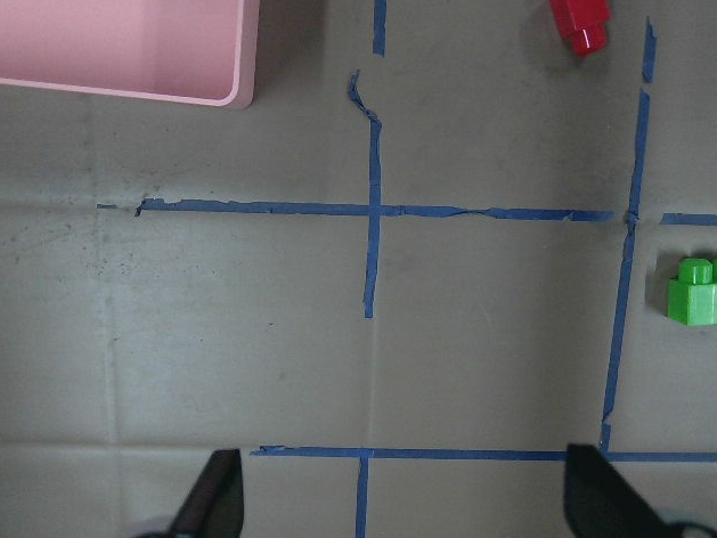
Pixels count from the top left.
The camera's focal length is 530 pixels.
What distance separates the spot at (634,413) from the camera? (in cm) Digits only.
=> 52.4
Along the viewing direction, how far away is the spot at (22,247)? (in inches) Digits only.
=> 19.1
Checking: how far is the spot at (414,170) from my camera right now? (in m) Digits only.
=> 0.478
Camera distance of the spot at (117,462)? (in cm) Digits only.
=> 52.6
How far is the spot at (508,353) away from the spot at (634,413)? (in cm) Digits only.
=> 14.3
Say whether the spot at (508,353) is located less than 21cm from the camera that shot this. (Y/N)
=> N
